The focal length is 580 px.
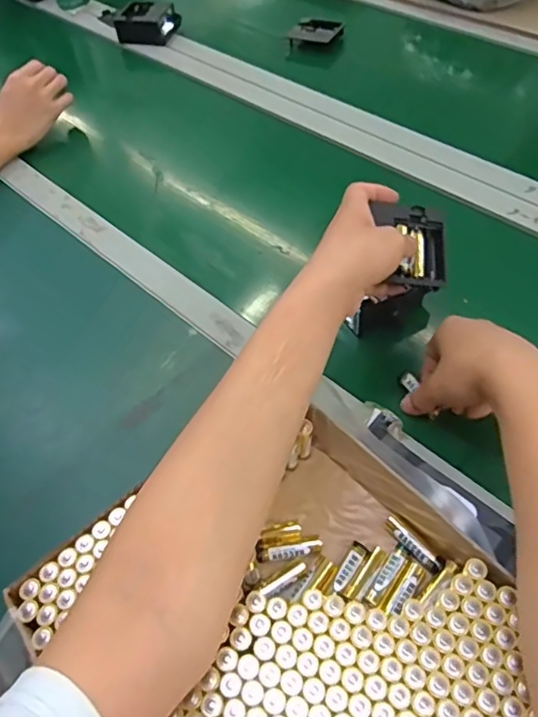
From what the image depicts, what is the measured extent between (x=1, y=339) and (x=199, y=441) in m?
0.354

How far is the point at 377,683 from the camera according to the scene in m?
0.353

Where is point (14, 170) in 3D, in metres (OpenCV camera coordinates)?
(-0.349, -0.259, 0.796)

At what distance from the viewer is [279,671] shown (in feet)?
1.190

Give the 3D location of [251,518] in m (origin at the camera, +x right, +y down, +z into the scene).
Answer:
(-0.011, 0.100, 0.371)

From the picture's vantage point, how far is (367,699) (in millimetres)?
349

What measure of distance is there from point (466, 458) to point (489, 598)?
0.145 meters

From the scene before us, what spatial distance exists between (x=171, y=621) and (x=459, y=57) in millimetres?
1080

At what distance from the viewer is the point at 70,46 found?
1247mm

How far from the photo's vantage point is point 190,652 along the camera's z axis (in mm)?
328

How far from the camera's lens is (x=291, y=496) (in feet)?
1.569

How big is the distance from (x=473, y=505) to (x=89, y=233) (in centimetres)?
52.6

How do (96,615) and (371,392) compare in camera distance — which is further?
(371,392)

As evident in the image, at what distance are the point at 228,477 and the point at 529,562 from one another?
0.187m

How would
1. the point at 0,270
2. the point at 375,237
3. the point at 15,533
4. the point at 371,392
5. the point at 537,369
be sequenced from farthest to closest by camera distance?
the point at 0,270
the point at 371,392
the point at 15,533
the point at 375,237
the point at 537,369

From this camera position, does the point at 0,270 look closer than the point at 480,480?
No

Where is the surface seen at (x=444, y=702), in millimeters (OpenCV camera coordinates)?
(102, 199, 343)

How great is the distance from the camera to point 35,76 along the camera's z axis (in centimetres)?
81.0

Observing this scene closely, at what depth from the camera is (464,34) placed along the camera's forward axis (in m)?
1.013

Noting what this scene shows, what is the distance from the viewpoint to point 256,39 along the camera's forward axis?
4.298 feet

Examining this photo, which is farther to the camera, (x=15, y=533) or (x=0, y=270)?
(x=0, y=270)

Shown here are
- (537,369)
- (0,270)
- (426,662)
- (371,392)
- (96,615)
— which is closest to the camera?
(96,615)

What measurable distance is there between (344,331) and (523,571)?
0.286m
